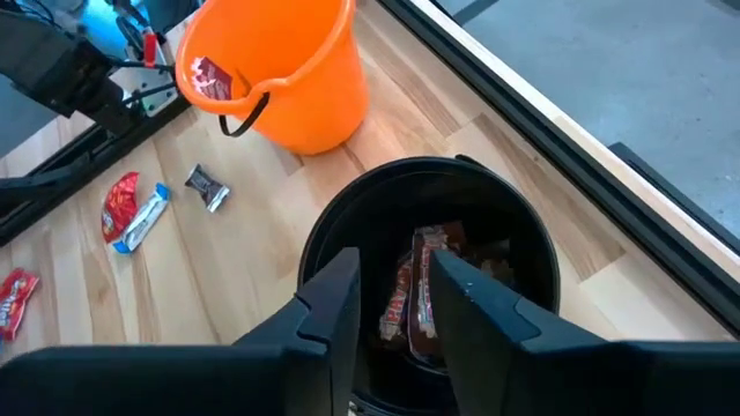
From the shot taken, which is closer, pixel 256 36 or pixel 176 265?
pixel 256 36

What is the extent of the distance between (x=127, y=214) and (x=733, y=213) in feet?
4.38

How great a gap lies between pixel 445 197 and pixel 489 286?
0.18 meters

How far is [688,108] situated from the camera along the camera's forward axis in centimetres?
108.8

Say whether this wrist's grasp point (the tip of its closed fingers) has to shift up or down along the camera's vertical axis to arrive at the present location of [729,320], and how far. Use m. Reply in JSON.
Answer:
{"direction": "down", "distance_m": 0.055}

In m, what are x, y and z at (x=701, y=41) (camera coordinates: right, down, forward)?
(1.030, -0.508, 1.151)

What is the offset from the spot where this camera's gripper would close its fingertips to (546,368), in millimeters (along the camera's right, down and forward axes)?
(13, 3, -59)

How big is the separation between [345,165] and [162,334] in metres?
0.26

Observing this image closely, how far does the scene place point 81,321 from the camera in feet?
1.41

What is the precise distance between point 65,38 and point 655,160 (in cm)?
132.0

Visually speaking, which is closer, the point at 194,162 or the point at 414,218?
the point at 414,218

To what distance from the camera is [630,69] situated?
118.7 cm

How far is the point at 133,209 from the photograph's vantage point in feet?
1.49

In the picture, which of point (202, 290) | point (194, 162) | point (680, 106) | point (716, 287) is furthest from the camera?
point (680, 106)

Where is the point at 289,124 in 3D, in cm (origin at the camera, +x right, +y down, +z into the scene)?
(-6.8, -7.0, 32.4)

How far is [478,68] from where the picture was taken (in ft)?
1.19

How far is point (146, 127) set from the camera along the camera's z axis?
50.7cm

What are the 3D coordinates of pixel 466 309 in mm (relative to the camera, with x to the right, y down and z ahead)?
(20, 21, 76)

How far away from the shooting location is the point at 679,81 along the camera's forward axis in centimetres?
112.5

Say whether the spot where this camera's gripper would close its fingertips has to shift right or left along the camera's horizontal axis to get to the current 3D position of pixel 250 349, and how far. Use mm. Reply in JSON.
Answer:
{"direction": "left", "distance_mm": 22}

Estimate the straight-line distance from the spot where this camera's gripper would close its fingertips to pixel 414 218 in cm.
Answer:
17.9

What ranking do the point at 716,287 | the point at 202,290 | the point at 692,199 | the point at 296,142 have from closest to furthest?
1. the point at 716,287
2. the point at 296,142
3. the point at 202,290
4. the point at 692,199

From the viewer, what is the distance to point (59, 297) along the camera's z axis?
0.46 metres

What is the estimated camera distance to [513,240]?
24.3 centimetres

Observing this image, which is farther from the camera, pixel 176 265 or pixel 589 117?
pixel 589 117

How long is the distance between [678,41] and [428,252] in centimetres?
140.9

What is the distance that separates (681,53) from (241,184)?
140.8 cm
